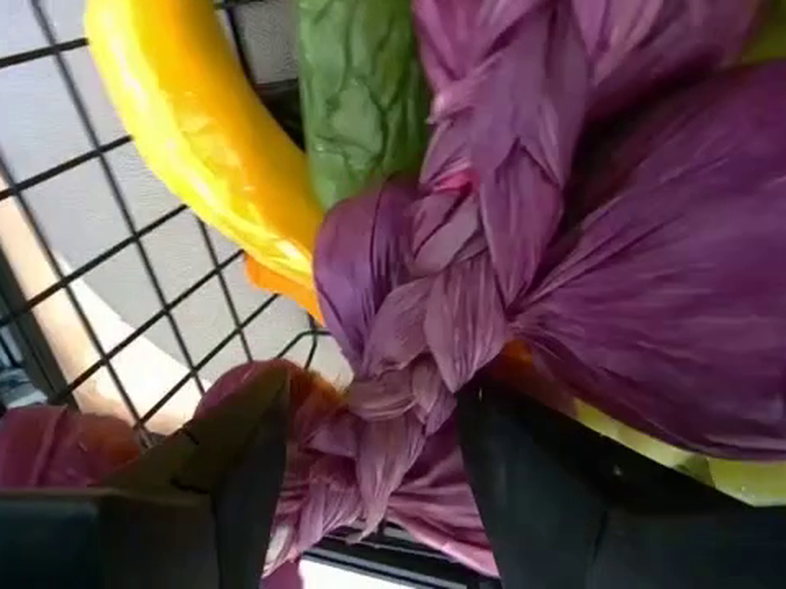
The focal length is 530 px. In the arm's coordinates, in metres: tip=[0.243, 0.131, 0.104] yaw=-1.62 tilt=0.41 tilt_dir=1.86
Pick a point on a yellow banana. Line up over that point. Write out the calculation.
Yellow banana: at (200, 131)
Where the gripper would land: (376, 392)
Error right in the picture ≈ -0.072 m
Error up in the picture ≈ 0.040 m
Picture right, in the arm's axes = (cos(yaw), sin(yaw)) = (cos(-1.62), sin(-1.62)) = (-0.049, -0.999)
Picture up, in the arm's axes = (-sin(yaw), cos(yaw)) = (0.999, -0.049)
Move = error right · picture right + error up · picture up = -0.072 · (-0.049, -0.999) + 0.040 · (0.999, -0.049) = (0.043, 0.070) m
Goal = tip + move = (0.243, 0.131) + (0.043, 0.070) = (0.286, 0.201) m
Distance to move = √(0.043² + 0.070²) = 0.082 m
Lined up before moving (within 0.02 m)? 0.082 ≥ 0.02, so no
